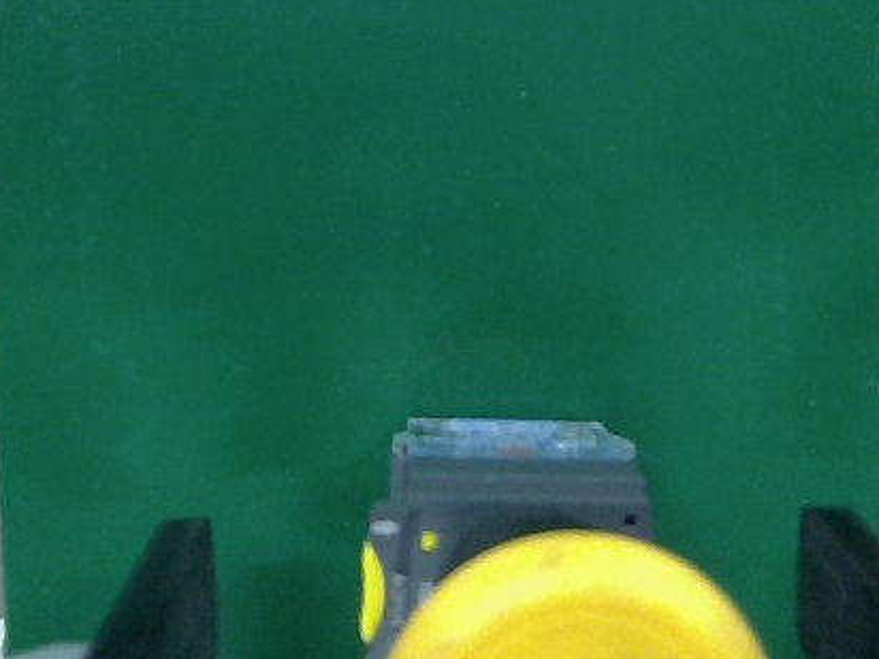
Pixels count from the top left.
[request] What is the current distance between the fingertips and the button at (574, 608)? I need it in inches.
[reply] approximately 1.5 inches
